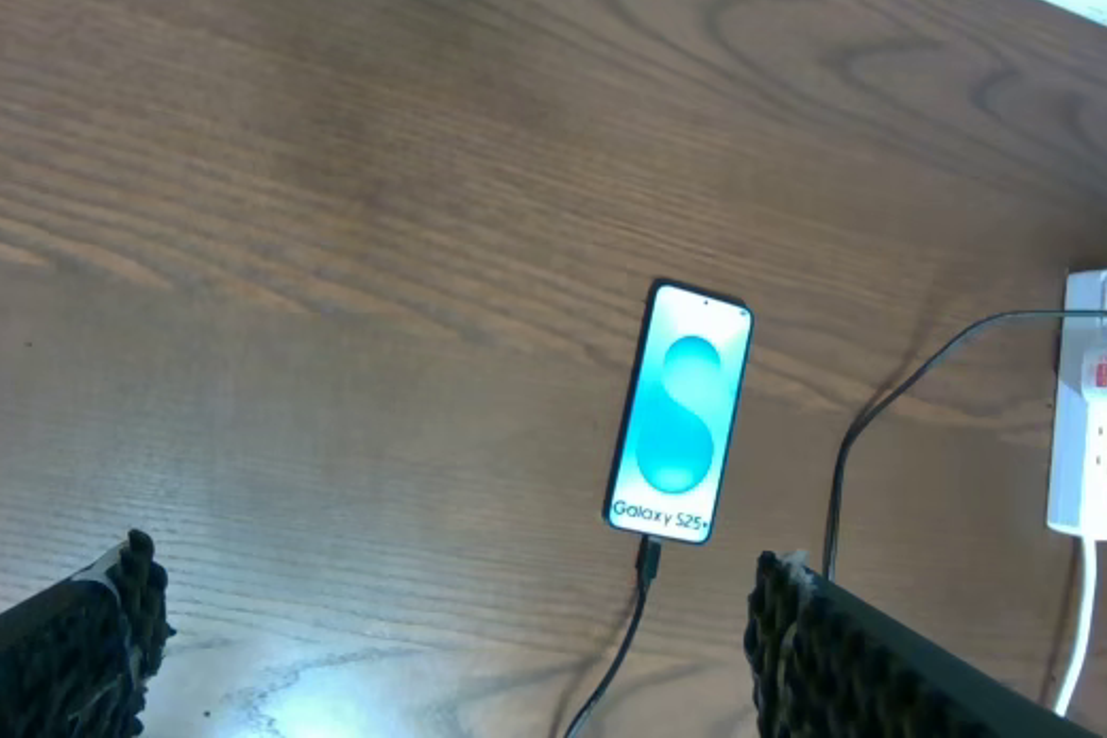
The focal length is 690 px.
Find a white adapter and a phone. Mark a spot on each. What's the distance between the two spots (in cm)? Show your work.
White adapter: pixel (1097, 366), depth ≈ 50.8 cm
Phone: pixel (661, 496), depth ≈ 43.8 cm
Offset across the image ≈ 35.5 cm
Depth offset = 50.8 - 43.8 = 7.0 cm
Straight-line distance = √(offset across the image² + depth offset²) = √(35.5² + 7.0²) = 36.2 cm
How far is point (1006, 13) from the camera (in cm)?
53.3
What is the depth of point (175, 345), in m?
0.368
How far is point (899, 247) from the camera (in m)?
0.501
